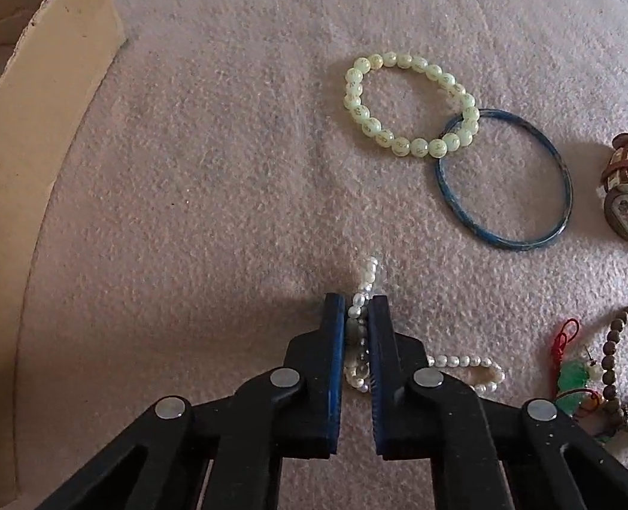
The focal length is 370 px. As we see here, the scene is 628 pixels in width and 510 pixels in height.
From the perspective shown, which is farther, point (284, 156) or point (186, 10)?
point (186, 10)

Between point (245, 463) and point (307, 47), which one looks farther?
point (307, 47)

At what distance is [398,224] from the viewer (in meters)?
0.137

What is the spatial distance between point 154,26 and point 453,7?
0.580 ft

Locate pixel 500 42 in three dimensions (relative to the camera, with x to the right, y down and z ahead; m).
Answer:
(0.105, -0.120, 0.166)

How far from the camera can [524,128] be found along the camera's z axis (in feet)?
0.495

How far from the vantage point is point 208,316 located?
5.02 inches

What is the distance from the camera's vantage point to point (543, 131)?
5.92 inches

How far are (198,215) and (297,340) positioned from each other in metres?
0.066

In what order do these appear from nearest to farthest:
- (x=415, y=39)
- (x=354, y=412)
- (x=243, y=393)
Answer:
1. (x=243, y=393)
2. (x=354, y=412)
3. (x=415, y=39)

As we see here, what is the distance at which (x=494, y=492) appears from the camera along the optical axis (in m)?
0.048

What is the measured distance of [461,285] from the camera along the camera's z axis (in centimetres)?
13.1

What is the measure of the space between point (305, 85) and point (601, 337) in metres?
0.177

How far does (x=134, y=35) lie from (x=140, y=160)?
8.7 centimetres

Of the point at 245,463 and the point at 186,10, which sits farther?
the point at 186,10

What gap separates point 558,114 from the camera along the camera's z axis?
154 mm

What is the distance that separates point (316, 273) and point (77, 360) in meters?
0.104

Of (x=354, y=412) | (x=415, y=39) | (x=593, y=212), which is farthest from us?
(x=415, y=39)

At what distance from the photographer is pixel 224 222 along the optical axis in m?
0.136

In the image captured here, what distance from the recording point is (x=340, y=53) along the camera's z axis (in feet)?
0.521

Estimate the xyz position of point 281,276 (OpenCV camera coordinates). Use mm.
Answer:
(-12, 8, 131)

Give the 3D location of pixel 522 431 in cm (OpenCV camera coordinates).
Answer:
(4.3, 4.0, 6.4)

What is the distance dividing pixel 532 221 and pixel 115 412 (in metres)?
0.186
